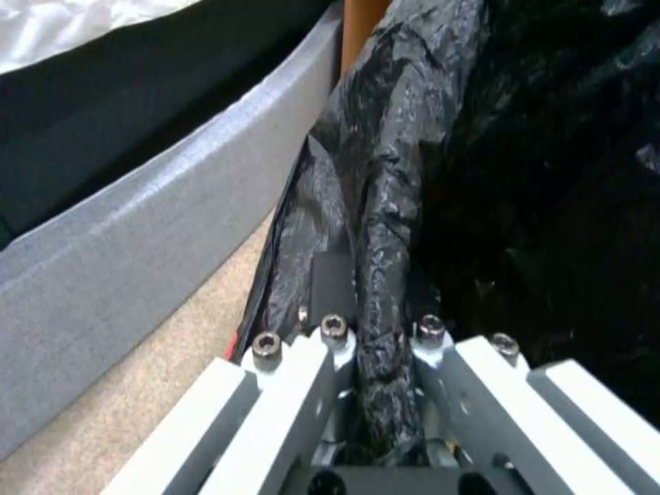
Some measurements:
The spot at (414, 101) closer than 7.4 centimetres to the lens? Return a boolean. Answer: false
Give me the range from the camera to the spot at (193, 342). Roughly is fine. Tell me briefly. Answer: I'd say 51 centimetres.
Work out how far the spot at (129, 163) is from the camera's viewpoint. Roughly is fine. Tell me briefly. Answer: Around 42 centimetres.
